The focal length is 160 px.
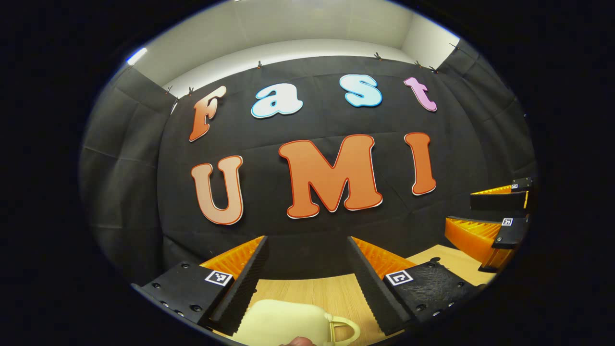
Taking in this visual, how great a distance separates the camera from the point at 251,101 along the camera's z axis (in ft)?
1.561

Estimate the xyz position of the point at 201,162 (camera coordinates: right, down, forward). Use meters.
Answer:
(-0.405, -0.051, 0.477)

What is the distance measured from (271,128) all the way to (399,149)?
45.2 cm

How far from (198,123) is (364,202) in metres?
0.718

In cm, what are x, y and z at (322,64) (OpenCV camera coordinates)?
(6.2, -52.2, 47.3)

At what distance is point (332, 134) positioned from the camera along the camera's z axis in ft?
1.535

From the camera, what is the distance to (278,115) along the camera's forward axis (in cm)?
46.9

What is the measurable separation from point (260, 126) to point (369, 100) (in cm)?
40.3

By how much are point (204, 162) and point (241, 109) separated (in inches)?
10.29

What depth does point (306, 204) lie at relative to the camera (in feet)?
1.494

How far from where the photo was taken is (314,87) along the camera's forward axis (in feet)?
1.543

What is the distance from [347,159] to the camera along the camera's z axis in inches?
17.81

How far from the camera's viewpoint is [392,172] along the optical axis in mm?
462

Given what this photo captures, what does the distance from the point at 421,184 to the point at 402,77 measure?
557 mm

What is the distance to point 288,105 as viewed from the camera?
18.28 inches

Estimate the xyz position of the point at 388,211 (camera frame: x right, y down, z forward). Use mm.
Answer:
(274, 141, 448)

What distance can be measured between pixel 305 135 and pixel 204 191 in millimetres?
433

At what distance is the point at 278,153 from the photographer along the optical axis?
461 mm
